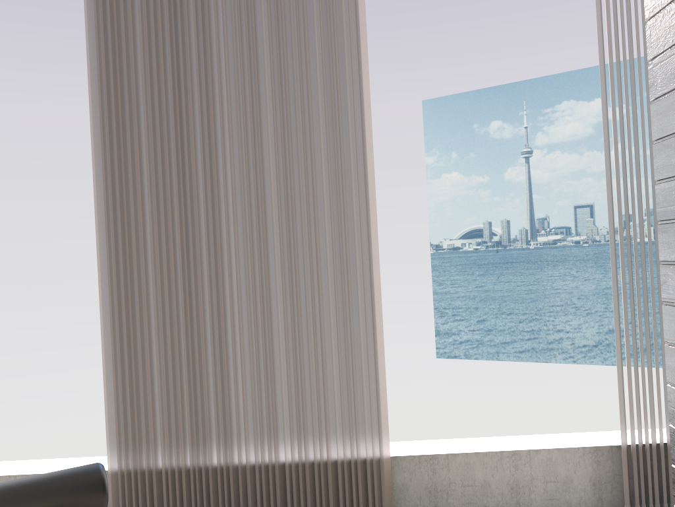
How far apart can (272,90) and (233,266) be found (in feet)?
2.35

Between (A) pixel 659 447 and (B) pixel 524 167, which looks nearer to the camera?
(A) pixel 659 447

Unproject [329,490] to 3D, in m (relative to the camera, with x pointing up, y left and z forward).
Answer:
(-0.93, 0.03, 2.31)

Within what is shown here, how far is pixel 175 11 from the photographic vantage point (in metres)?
2.34

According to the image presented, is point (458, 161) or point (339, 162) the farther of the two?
point (458, 161)

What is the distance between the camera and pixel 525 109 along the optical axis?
30.4 m

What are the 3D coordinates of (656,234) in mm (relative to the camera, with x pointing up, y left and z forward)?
(74, -1254, 2296)

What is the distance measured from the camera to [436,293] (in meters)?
33.2

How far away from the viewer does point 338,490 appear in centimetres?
235

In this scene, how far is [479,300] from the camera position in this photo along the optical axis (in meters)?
31.9

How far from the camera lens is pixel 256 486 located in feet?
7.59

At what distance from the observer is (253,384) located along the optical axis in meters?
2.31

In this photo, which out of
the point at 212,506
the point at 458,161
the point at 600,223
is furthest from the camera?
the point at 458,161

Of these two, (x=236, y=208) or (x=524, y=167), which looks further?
(x=524, y=167)

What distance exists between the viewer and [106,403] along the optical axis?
7.63 ft

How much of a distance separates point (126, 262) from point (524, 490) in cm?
185

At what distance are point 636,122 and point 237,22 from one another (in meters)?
1.63

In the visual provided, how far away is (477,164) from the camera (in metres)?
31.8

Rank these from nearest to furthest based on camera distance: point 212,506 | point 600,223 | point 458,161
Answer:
1. point 212,506
2. point 600,223
3. point 458,161

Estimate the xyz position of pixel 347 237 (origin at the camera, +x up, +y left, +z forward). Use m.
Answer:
(0.06, -0.04, 2.31)

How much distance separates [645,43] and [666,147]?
30.2 inches

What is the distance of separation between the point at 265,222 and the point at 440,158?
31.6 metres

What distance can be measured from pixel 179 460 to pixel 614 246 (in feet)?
6.31
